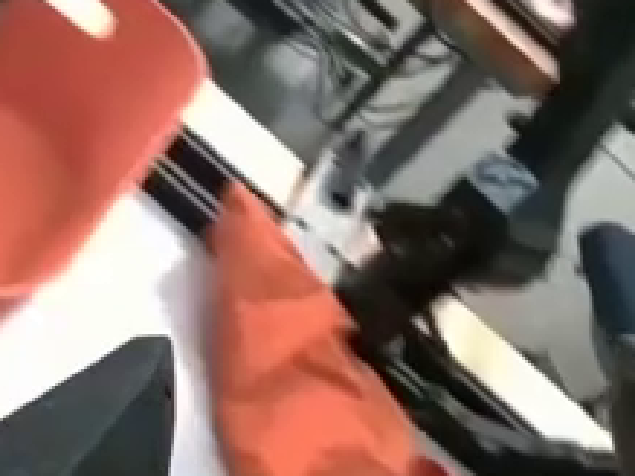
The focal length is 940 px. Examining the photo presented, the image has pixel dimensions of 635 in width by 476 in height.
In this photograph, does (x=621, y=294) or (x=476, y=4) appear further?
(x=621, y=294)

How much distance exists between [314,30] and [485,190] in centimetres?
232.3

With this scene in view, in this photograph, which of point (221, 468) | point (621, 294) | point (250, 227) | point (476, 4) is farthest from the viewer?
point (621, 294)

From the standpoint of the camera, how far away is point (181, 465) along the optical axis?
0.492m

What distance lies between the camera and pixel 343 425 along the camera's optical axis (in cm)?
54.4

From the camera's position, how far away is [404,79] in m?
2.808

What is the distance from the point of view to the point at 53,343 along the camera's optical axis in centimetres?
49.0

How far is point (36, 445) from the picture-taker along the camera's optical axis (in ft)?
0.249

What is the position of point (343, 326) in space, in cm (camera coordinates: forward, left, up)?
(60.5, -1.7, -5.6)

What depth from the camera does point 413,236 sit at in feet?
1.981

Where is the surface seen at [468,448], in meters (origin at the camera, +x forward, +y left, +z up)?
(0.642, -0.102, -0.143)

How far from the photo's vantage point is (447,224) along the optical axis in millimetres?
586

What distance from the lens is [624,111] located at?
55.7cm

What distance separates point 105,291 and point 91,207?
79 millimetres

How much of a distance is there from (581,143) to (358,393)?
201 millimetres

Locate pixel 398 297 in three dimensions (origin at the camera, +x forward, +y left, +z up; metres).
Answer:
(0.617, -0.053, -0.039)

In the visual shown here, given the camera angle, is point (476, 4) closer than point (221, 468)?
No

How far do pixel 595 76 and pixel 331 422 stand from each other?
0.253 metres

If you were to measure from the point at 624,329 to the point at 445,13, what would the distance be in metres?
0.793

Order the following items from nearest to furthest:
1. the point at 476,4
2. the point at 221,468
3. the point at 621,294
the point at 221,468 < the point at 476,4 < the point at 621,294

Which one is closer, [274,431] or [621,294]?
[274,431]

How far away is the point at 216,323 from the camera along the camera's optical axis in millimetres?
570

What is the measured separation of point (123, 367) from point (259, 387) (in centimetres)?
44.8
